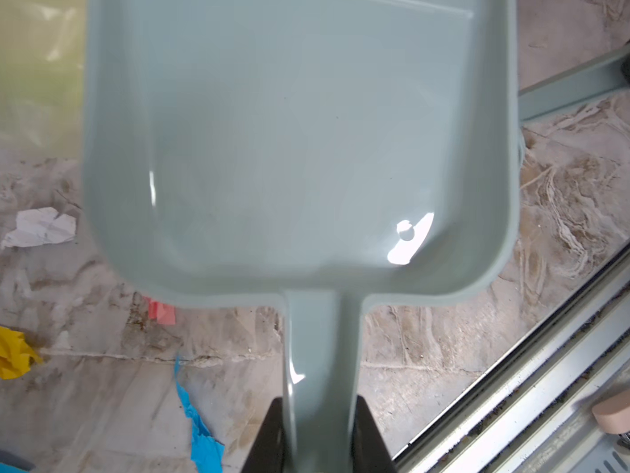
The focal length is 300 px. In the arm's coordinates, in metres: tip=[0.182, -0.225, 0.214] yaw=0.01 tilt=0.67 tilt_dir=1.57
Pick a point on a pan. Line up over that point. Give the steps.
Pan: at (299, 125)
Spot straight below the gripper: (311, 420)
Offset right in the image ≈ -0.004 m
Offset up in the image ≈ 0.088 m
Image right, in the arm's axes = (cos(yaw), sin(yaw)) = (cos(0.01), sin(0.01)) = (1.000, 0.010)
Image up, in the arm's axes = (-sin(yaw), cos(yaw)) = (-0.010, 1.000)
Move = offset right * image right + offset up * image up = -0.004 * (1.000, 0.010) + 0.088 * (-0.010, 1.000) = (-0.005, 0.088) m
Target = tip + move = (0.182, -0.225) + (-0.005, 0.088) = (0.177, -0.137) m
Distance to move = sqrt((-0.005)^2 + 0.088^2) = 0.088 m
Lined up before moving (within 0.02 m)? 0.088 >= 0.02, so no
